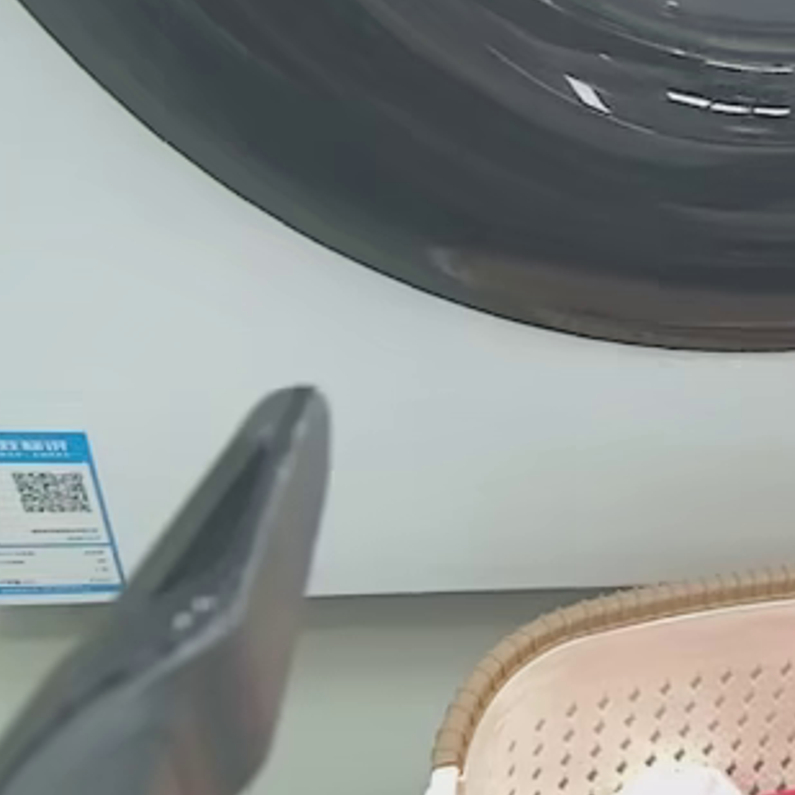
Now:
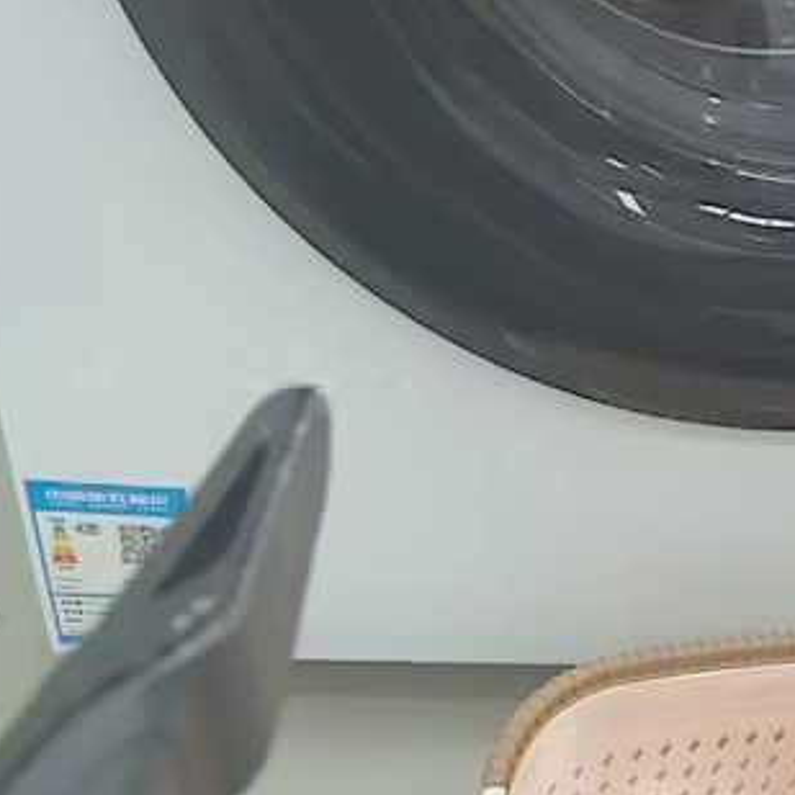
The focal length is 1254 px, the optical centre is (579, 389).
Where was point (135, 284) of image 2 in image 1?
[2, 208]
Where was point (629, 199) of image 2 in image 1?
[582, 88]
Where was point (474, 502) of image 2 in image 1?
[413, 430]
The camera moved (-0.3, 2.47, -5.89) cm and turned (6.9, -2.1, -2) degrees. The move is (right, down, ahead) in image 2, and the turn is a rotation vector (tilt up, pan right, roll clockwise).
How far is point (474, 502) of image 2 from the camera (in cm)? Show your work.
Match in image 1: (413, 430)
Lens distortion: small
Corrected for the turn = (413, 430) rotated by (-6.9, 2.1, 2) degrees = (454, 577)
Disparity in y = 577 − 502 = 75 px
Pixels from centre = 577 − 389 = 188 px
Depth = (focal length × move down − pixels from centre × move ahead) / disparity = (1254 × 2.47 − 188 × (-5.89)) / 75 = (3097.38 − (-1107.32)) / 75 = 4204.7 / 75 = 56.1 cm
